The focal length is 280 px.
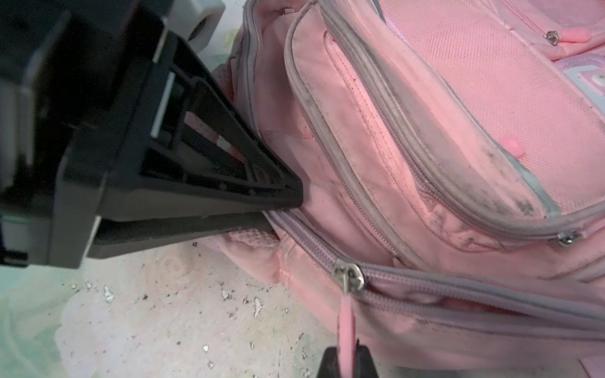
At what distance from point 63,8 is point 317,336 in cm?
16.3

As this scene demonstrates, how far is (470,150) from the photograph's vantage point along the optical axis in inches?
5.27

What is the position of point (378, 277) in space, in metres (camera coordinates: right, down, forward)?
(0.030, 0.033, 0.105)

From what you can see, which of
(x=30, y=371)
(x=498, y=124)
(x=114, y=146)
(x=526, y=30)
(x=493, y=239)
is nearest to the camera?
(x=114, y=146)

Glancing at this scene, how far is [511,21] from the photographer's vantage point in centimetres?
21.6

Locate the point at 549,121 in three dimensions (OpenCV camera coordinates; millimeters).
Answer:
(141, -36, 141)

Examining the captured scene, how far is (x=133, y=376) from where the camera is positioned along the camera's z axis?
16.6cm

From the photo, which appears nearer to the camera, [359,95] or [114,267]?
[359,95]

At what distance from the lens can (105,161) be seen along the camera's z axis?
8.5 centimetres

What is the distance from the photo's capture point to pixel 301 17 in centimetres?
20.3

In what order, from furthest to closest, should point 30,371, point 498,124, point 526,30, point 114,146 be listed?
point 526,30
point 30,371
point 498,124
point 114,146

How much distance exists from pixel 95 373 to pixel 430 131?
0.22 meters

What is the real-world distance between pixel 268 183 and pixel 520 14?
25.8cm

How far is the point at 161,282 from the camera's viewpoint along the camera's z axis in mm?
191

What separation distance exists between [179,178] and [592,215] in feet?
0.59

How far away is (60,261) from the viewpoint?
10.4 centimetres

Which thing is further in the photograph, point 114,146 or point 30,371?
point 30,371

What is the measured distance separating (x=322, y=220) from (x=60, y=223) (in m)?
0.09

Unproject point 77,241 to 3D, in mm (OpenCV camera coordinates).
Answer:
(-68, 16, 97)

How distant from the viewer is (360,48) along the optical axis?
172 millimetres

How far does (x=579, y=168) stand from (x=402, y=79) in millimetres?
103

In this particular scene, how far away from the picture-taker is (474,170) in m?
0.13

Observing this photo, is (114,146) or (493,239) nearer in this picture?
(114,146)
